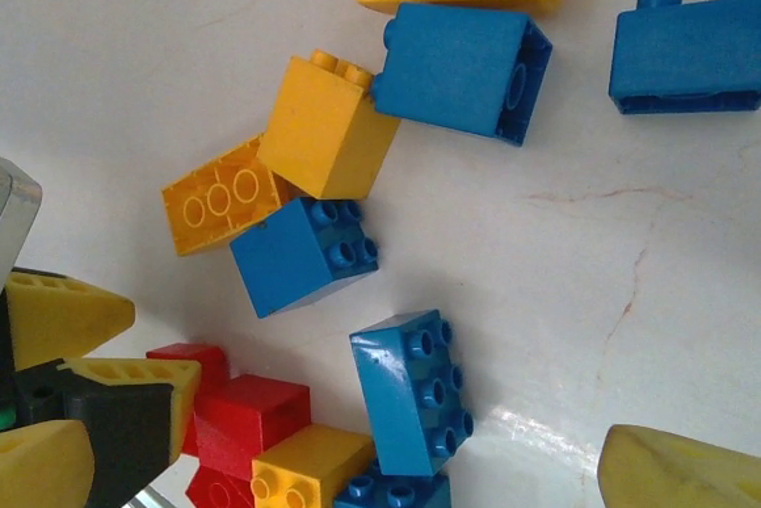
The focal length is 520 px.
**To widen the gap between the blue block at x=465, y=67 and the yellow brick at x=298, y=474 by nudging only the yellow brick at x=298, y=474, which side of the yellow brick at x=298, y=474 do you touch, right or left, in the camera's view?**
Right.

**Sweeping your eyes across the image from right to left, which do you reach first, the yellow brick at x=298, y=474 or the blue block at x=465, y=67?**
The blue block.

